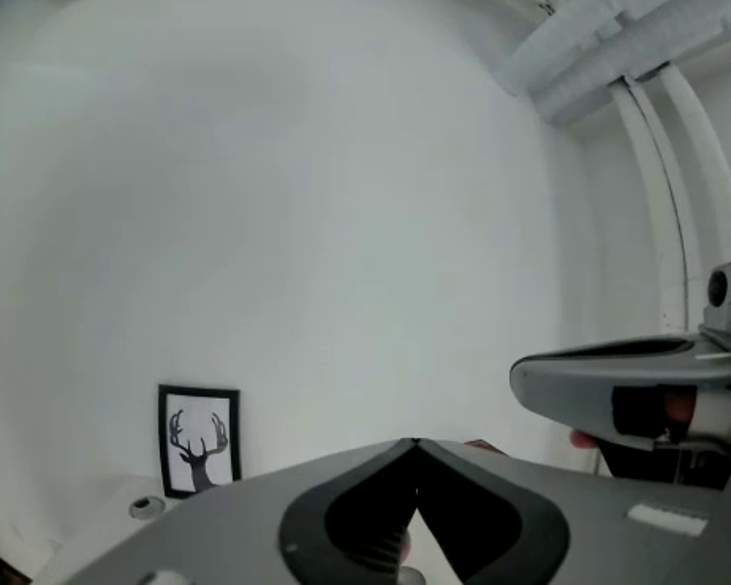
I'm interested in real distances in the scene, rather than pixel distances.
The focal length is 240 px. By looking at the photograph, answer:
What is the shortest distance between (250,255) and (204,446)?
0.346 metres

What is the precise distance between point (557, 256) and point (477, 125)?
485 millimetres

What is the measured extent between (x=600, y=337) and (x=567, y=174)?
66.3 cm

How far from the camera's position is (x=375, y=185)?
506mm

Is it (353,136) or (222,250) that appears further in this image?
(353,136)

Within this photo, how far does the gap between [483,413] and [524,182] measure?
699mm

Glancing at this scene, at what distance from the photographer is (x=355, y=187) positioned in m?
0.496

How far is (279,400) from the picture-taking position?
1.325ft

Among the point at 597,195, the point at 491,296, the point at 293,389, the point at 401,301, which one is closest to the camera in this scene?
the point at 293,389

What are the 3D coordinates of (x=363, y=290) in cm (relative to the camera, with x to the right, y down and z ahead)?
(-0.5, -0.5, 46.8)

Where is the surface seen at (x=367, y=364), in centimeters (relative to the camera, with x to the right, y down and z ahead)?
(0.2, 13.8, 44.7)

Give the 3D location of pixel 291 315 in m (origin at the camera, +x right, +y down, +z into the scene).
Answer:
(-0.134, 0.040, 0.435)

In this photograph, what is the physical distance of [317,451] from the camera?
39.9 centimetres

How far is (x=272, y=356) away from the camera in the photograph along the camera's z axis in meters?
0.416

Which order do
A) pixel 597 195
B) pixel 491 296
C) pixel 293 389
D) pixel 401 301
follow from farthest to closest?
1. pixel 597 195
2. pixel 491 296
3. pixel 401 301
4. pixel 293 389

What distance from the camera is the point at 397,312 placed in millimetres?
475

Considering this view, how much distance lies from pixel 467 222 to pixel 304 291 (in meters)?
0.409

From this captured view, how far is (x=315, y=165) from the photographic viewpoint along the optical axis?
0.485m

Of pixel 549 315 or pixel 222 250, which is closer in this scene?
pixel 222 250

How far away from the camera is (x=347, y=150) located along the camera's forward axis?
0.505 meters

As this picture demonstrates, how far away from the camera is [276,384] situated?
408mm

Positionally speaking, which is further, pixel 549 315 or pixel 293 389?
pixel 549 315

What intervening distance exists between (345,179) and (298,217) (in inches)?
5.10
